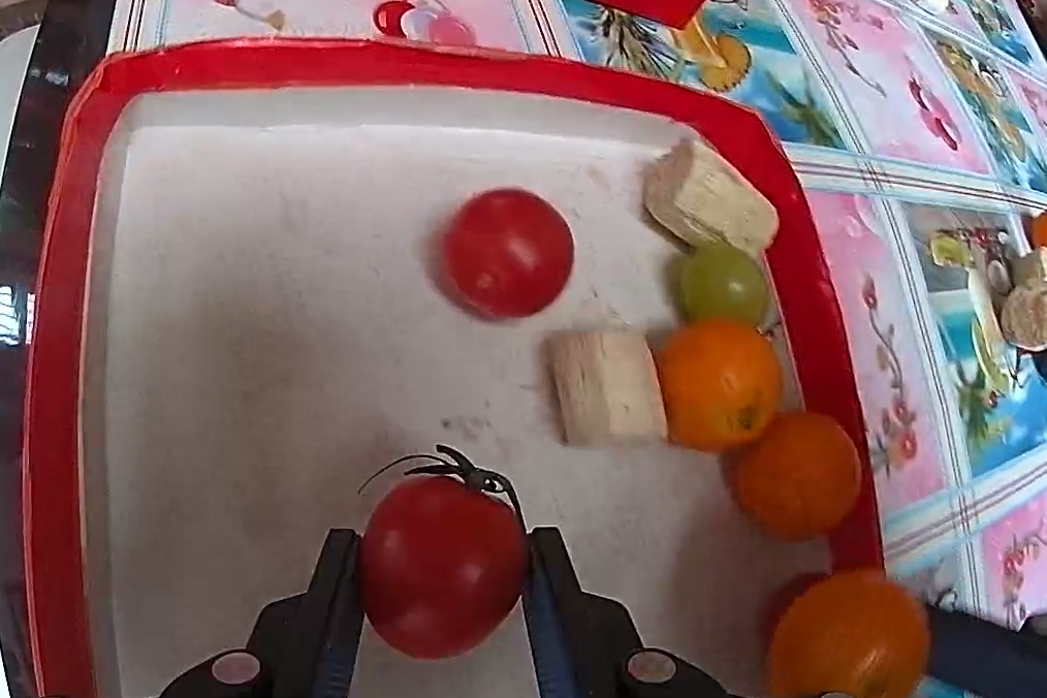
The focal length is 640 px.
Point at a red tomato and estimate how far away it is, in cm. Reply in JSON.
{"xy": [510, 252], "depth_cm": 14.0}
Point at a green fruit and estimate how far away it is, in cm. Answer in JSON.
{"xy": [722, 284], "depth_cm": 16.1}
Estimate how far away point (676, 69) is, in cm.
21.5
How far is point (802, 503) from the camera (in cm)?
14.3
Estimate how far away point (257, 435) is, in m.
0.14
